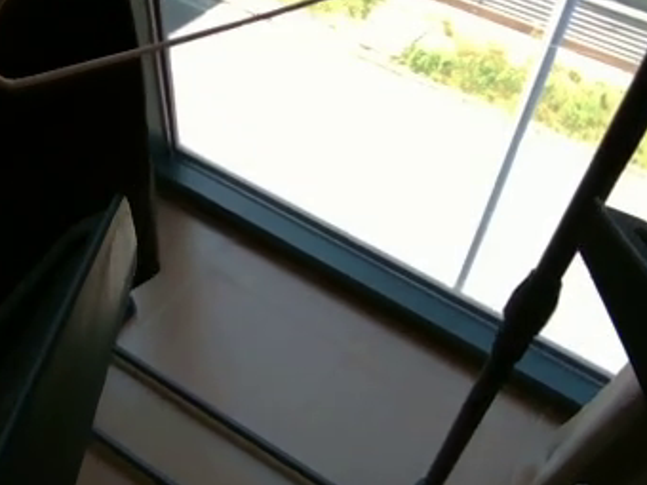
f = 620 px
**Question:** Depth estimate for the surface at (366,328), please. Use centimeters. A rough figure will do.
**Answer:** Approximately 127 centimeters.

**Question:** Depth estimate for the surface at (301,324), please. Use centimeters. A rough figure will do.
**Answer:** Approximately 126 centimeters.

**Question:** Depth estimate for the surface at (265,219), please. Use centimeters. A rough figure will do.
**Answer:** Approximately 143 centimeters.

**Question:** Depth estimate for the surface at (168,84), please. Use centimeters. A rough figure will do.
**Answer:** Approximately 148 centimeters.

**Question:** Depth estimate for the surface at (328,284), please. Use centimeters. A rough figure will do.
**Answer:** Approximately 133 centimeters.

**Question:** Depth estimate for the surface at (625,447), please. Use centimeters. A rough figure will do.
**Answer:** Approximately 82 centimeters.

